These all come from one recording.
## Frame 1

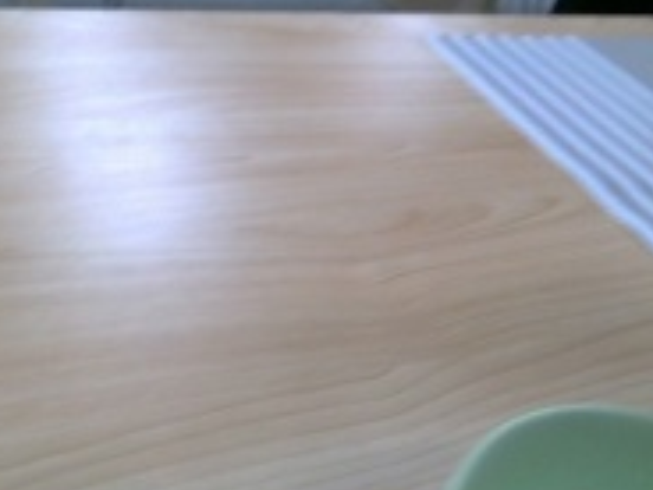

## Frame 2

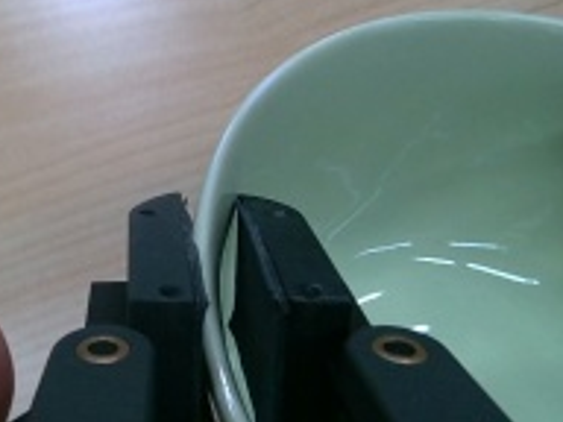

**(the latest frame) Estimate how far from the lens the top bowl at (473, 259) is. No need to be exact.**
Approximately 18 cm.

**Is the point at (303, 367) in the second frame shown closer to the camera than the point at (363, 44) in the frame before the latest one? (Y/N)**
Y.

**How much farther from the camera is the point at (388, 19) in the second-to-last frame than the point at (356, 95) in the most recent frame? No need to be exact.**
46 cm.

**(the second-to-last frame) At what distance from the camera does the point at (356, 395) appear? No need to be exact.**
Approximately 30 cm.

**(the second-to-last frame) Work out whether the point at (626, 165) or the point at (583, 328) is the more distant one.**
The point at (626, 165).

